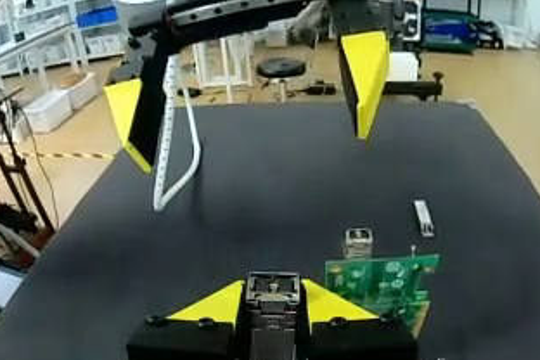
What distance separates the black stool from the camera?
The distance between the camera and the black stool comes out to 2.003 meters.
